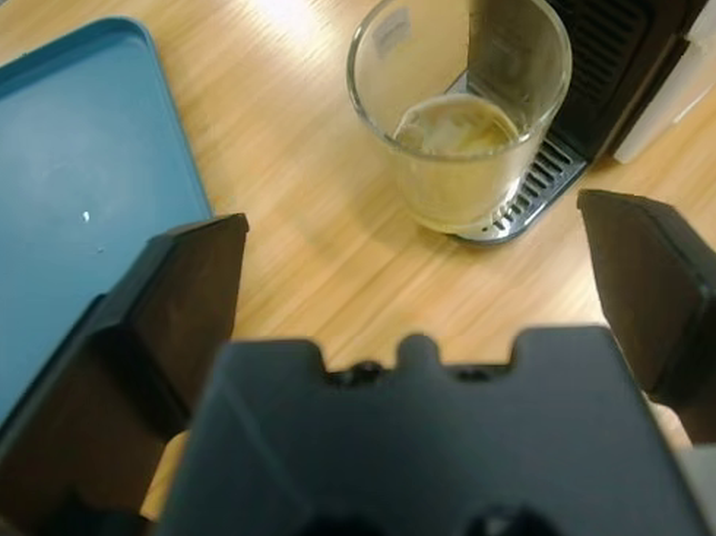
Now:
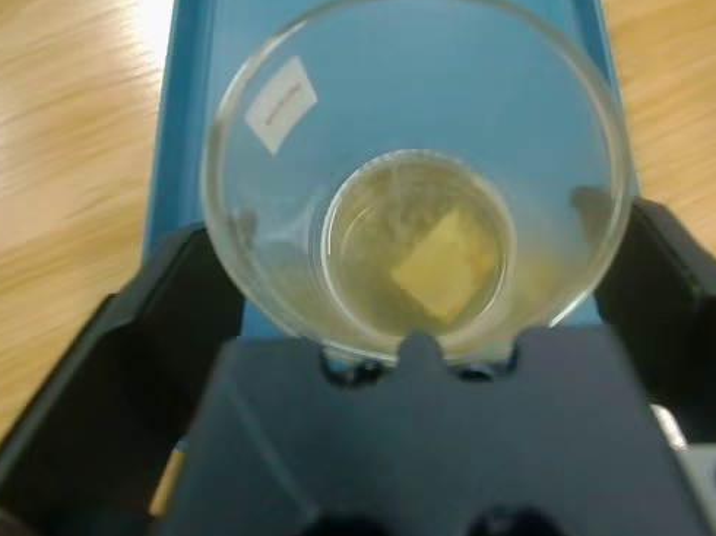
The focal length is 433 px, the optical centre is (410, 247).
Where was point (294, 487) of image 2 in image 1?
on the gripper
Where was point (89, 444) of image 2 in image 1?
on the gripper
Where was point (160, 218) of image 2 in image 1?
out of view
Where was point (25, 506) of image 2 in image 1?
on the gripper
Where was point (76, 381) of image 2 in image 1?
on the gripper
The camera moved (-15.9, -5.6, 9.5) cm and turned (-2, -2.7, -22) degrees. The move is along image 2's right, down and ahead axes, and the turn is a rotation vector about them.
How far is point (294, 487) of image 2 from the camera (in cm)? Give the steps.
In image 1: it moves with the camera, so can't triangulate
Depth: about 4.3 cm
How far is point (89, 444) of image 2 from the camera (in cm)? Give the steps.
In image 1: it moves with the camera, so can't triangulate
Depth: about 6.5 cm
